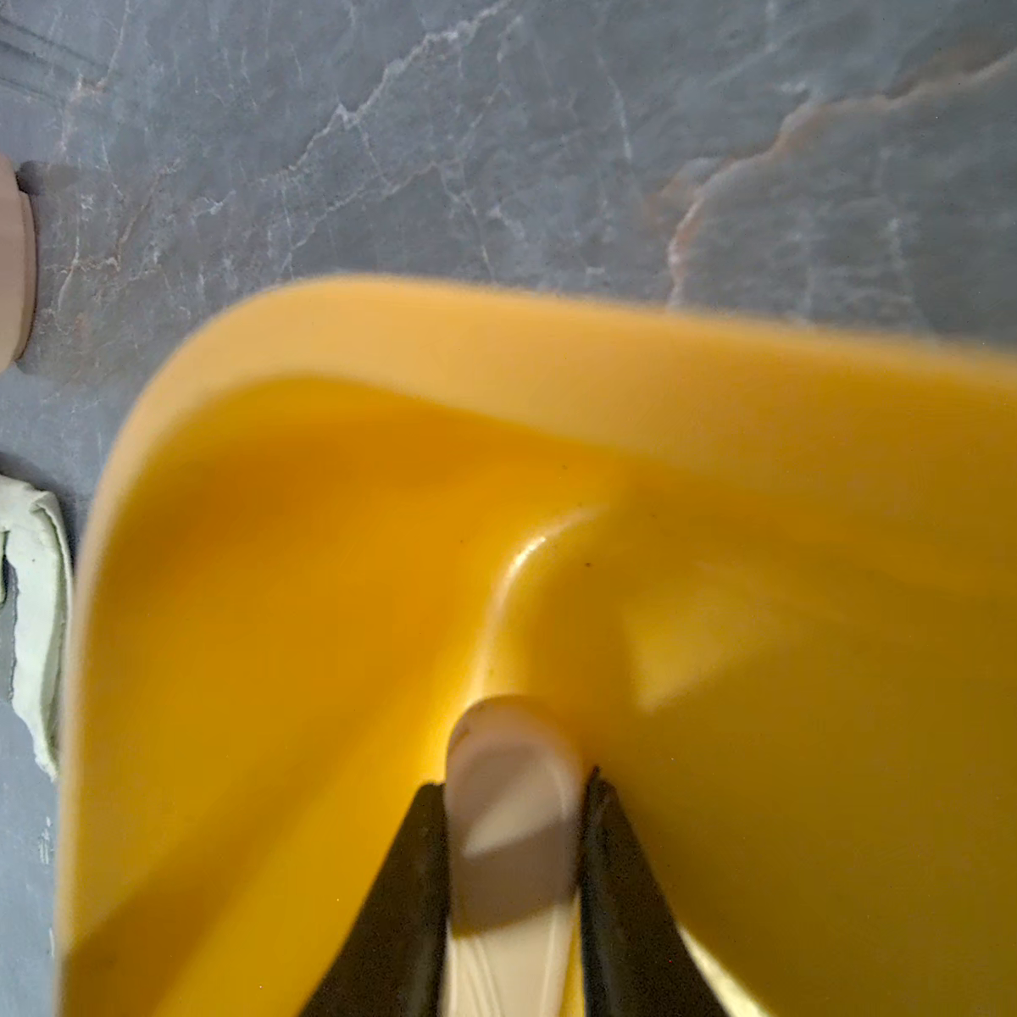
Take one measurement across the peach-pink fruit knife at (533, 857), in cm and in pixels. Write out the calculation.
Real span ≈ 1.8 cm
Endpoints: (449, 856), (580, 859)
Span in the image = sqrt((580 - 449)^2 + (859 - 856)^2) = 131 px
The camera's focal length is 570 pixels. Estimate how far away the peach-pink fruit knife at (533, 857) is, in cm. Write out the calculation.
Distance from the camera = focal length * real span / span in the image = 570 * 1.8 / 131 = 7.8 cm
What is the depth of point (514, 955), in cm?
8.0
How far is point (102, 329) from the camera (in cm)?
22.2
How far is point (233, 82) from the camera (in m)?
0.156
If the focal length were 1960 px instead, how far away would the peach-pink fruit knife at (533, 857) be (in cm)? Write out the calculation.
Distance from the camera = focal length * real span / span in the image = 1960 * 1.8 / 131 = 26.9 cm
